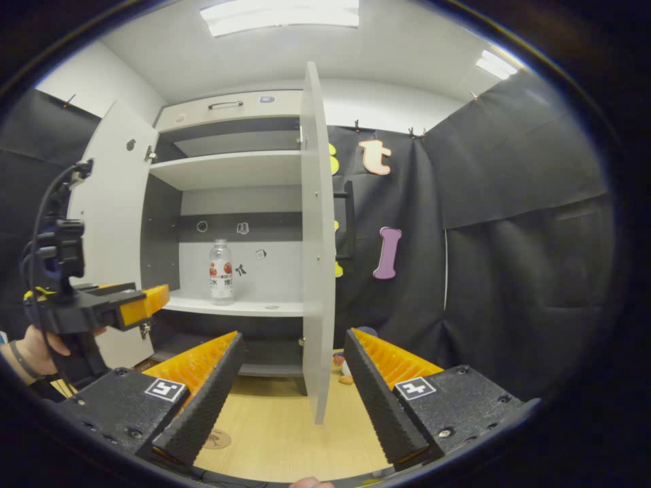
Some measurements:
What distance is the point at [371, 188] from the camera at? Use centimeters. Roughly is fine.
109
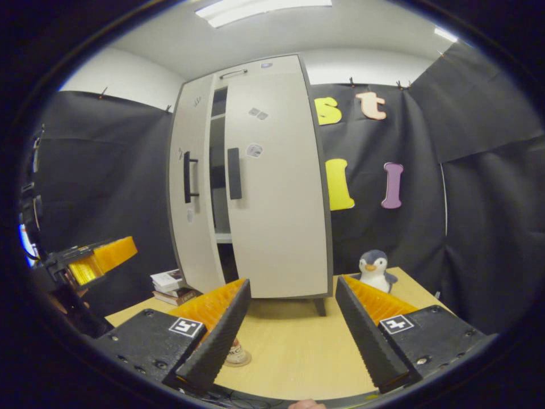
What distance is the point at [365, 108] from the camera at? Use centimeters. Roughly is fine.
87
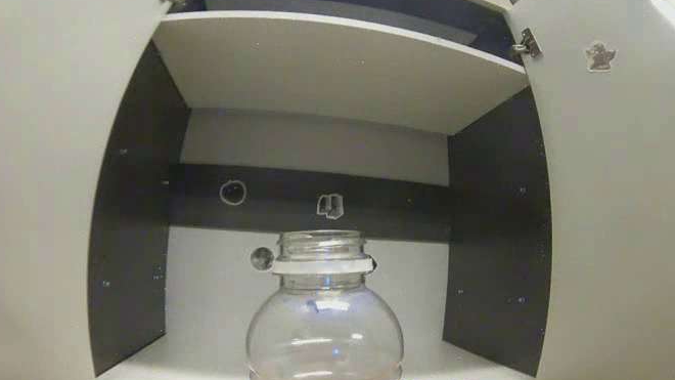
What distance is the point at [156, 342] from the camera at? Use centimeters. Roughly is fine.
38
